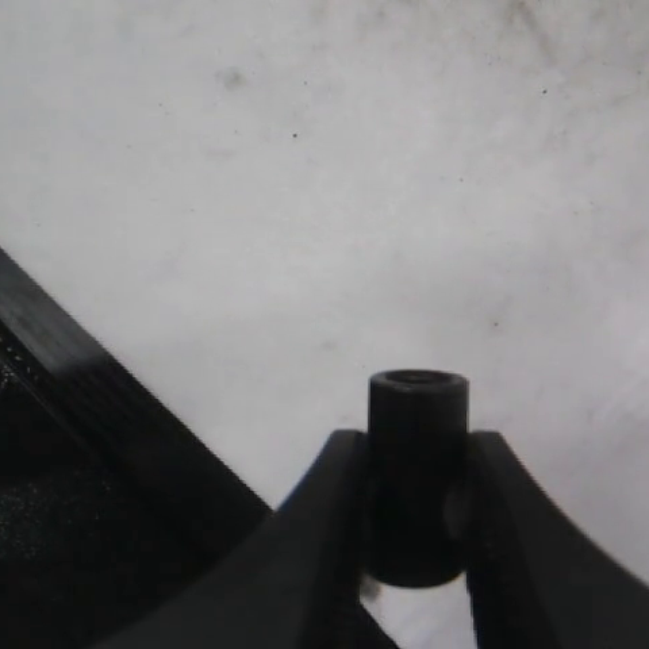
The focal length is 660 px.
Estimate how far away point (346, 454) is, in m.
0.103
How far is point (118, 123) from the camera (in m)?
0.282
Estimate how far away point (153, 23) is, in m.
0.280
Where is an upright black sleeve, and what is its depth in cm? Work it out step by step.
Pixel: (419, 402)
Edges: (414, 587), (419, 370)
Size in the image = √((419 - 414)² + (587 - 370)²) = 217 px
Real size ≈ 3.6 cm
Depth = focal length × real size / size in the image = 660 × 3.6 / 217 = 10.9 cm
